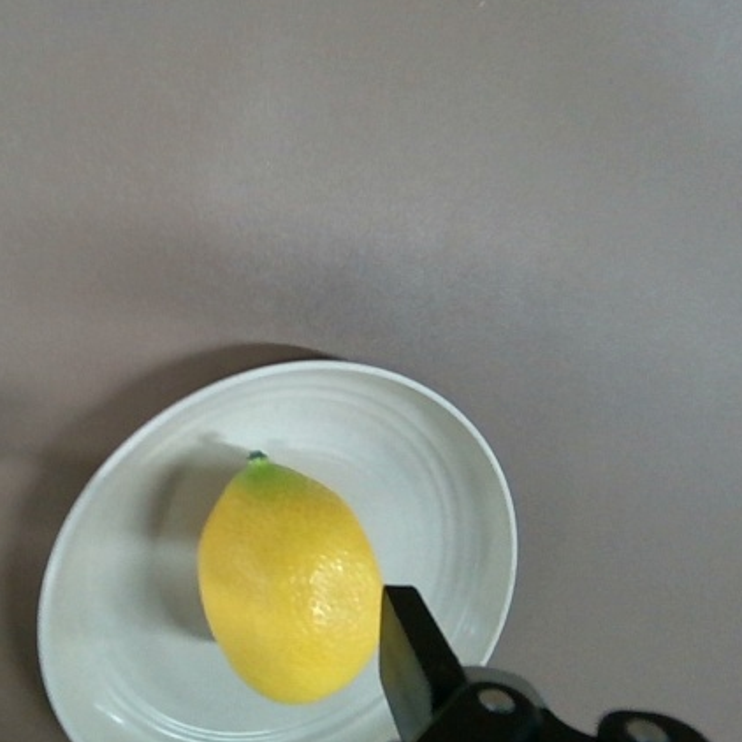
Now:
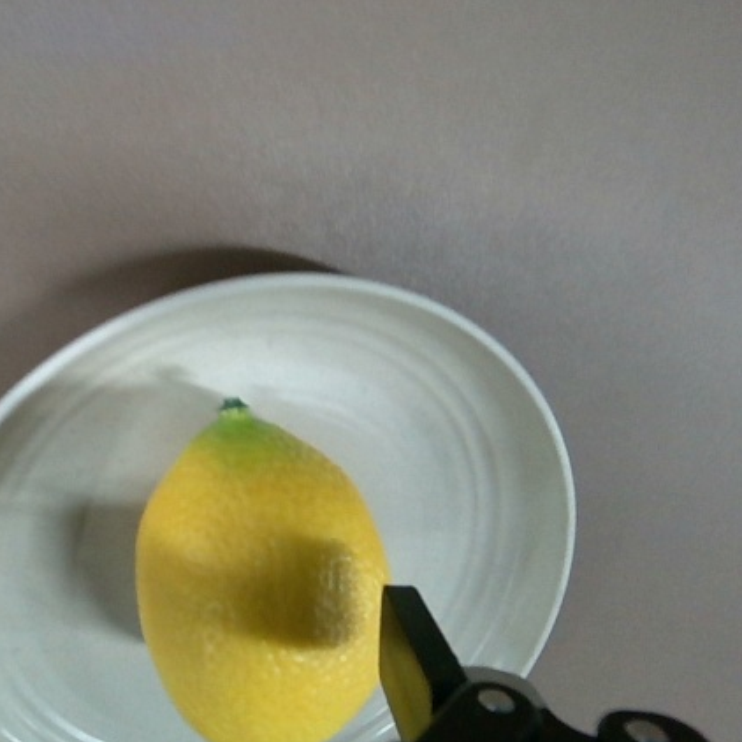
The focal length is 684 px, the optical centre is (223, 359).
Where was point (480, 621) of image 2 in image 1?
[458, 603]
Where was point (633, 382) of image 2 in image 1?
[554, 408]
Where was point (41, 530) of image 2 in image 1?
[125, 559]
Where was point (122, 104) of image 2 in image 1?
[161, 257]
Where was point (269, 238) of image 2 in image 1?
[269, 334]
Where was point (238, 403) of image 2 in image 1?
[259, 454]
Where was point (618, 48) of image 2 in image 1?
[501, 176]
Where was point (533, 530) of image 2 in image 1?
[487, 527]
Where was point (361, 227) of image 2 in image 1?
[333, 320]
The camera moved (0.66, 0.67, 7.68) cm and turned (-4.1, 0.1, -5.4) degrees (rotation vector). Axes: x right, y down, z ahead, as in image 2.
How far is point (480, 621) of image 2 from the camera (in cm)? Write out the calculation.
Match in image 1: (458, 603)
Lens distortion: small
Without the rotation = (458, 603) rotated by (4.1, -0.1, 5.4) degrees = (430, 569)
Parallax in y = 569 - 621 = -52 px
Pixels from centre = 569 - 359 = 210 px
Depth = (focal length · move down - pixels from centre · move ahead) / parallax = (684 · 0.67 - 210 · 7.68) / (-52) = (458.28 - 1612.8) / (-52) = -1154.52 / (-52) = 22.2 cm
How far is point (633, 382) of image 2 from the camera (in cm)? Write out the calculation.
Match in image 1: (554, 408)
Lens distortion: small
Without the rotation = (554, 408) rotated by (4.1, -0.1, 5.4) degrees = (547, 390)
Parallax in x = 547 - 633 = -86 px
Pixels from centre = 547 - 223 = 324 px
Depth = (focal length · move right - pixels from centre · move ahead) / parallax = (684 · 0.66 - 324 · 7.68) / (-86) = (451.44 - 2488.32) / (-86) = -2036.88 / (-86) = 23.7 cm
